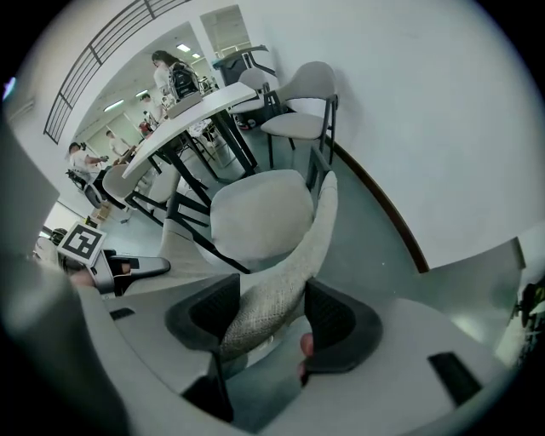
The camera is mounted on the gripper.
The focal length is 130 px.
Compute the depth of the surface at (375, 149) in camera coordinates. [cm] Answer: 67.8 cm
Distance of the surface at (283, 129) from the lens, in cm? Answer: 71.6 cm
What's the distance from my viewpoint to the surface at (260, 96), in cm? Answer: 130.3 cm
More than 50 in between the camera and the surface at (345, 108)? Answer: no
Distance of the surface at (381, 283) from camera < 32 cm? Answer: no
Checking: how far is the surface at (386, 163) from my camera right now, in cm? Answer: 63.7 cm
